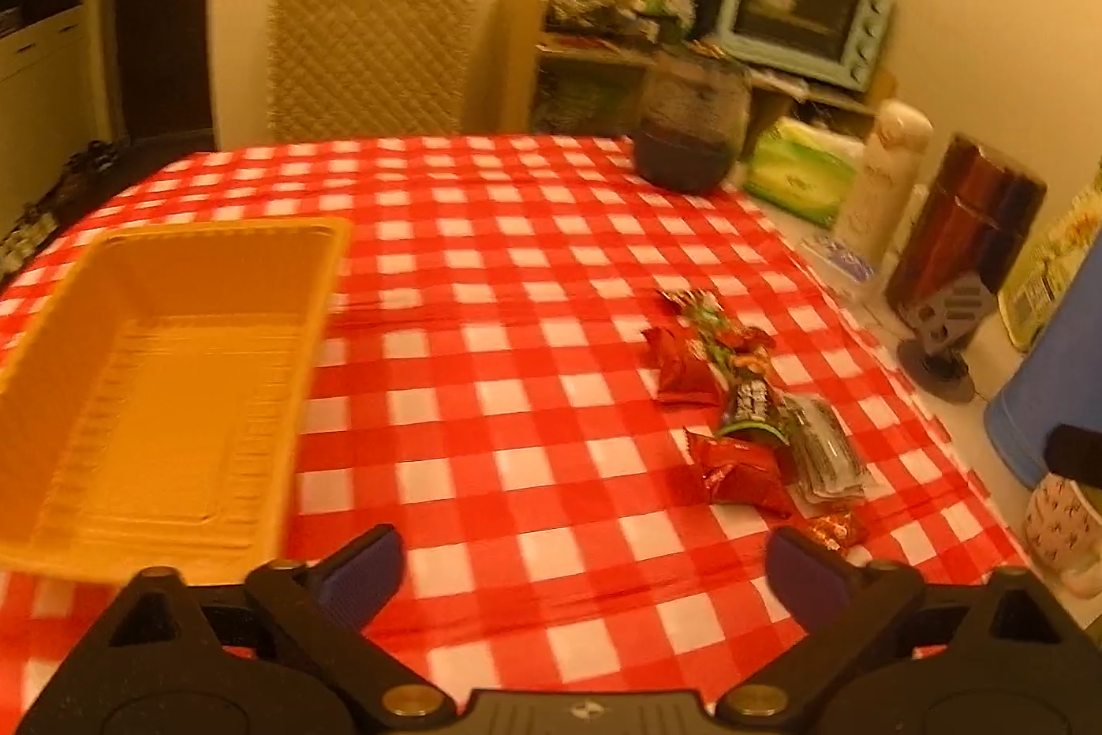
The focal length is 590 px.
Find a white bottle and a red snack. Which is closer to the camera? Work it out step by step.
White bottle: at (870, 215), depth ≈ 55.3 cm
Red snack: at (739, 471), depth ≈ 31.2 cm
Compare the depths: 31.2 < 55.3
Closer to the camera: red snack
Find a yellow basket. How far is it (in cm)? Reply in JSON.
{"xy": [134, 435], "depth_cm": 27.9}
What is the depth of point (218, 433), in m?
0.296
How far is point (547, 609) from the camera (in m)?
0.261
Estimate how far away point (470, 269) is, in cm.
45.6
